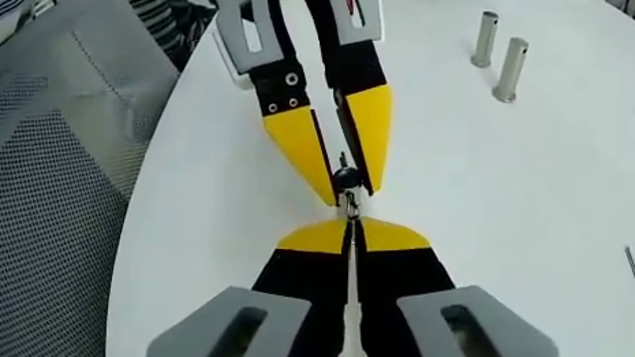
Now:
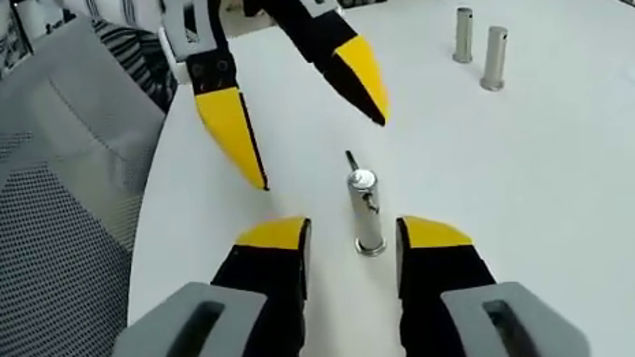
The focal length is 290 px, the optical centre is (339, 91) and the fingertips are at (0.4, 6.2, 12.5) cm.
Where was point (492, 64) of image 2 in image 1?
[507, 76]
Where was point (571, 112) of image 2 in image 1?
[577, 140]
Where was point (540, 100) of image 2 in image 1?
[548, 121]
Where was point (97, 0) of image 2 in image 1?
out of view
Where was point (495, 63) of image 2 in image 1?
[510, 75]
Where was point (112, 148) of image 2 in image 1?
[124, 98]
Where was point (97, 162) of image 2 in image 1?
[107, 111]
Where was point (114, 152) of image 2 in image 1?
[124, 103]
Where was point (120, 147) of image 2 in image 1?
[132, 97]
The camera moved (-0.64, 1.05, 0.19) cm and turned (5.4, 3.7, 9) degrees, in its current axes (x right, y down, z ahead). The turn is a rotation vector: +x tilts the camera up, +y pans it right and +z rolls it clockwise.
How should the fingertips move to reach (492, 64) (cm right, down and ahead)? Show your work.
Same point in image 1: (507, 76)
Lens distortion: too large to triangulate
Depth by eye ≈ 26.2 cm
Right of the camera ≈ 15.4 cm
Down from the camera ≈ -2.6 cm
Offset = (right, down, depth) − fingertips = (15.4, -2.6, 26.2) − (0.4, 6.2, 12.5) = (15.0, -8.8, 13.7) cm
Would the fingertips close on that exact spot? no
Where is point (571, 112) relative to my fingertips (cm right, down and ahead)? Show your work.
Same point in image 1: (577, 140)
Lens distortion: too large to triangulate
Depth by eye ≈ 21.7 cm
Right of the camera ≈ 22.9 cm
Down from the camera ≈ 2.1 cm
Offset = (right, down, depth) − fingertips = (22.9, 2.1, 21.7) − (0.4, 6.2, 12.5) = (22.5, -4.1, 9.2) cm
Would the fingertips close on that exact spot? no
